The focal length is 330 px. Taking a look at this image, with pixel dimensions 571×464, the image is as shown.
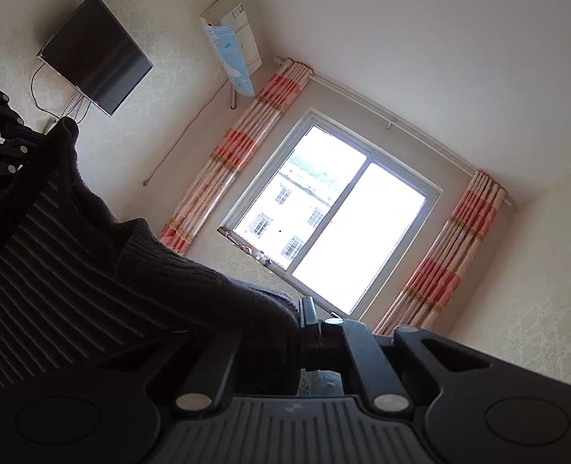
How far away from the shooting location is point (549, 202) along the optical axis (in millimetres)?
1862

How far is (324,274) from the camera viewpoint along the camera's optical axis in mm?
2820

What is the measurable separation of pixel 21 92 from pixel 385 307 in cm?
291.7

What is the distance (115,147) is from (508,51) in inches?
104.23

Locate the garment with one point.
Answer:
[79,256]

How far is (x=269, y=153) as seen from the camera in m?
2.981

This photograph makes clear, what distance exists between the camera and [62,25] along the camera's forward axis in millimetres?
1159

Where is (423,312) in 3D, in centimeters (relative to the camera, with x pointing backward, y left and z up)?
(-237.3, -104.9, -62.2)

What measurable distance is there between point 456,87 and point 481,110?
9.19 inches

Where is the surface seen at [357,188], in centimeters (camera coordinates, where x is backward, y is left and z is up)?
(-291.4, -63.8, 38.8)

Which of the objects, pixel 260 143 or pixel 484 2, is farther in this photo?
pixel 260 143

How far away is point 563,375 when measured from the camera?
0.870 m

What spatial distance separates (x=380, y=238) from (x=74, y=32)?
2678 millimetres

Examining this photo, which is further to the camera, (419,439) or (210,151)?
(210,151)

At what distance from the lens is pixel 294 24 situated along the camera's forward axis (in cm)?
244.0

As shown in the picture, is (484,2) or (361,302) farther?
(361,302)

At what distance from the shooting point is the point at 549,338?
111.6 cm

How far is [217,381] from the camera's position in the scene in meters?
0.063
